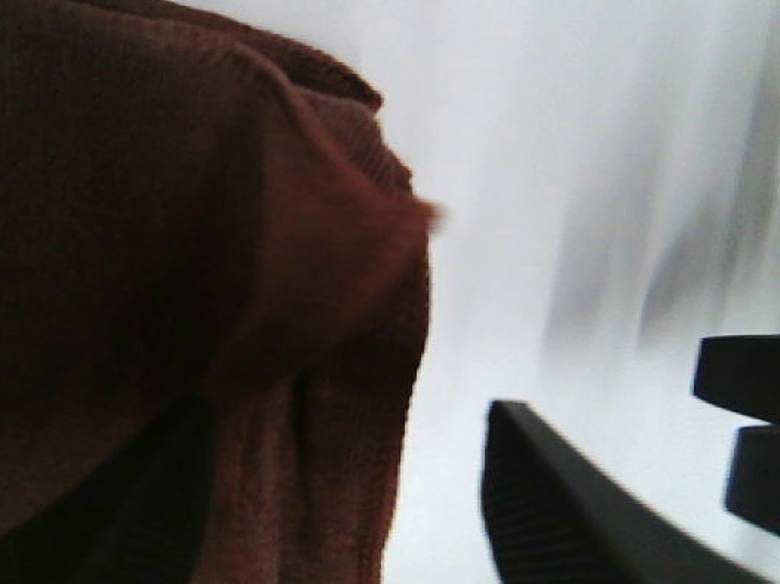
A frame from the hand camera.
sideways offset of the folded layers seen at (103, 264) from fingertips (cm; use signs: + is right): -4
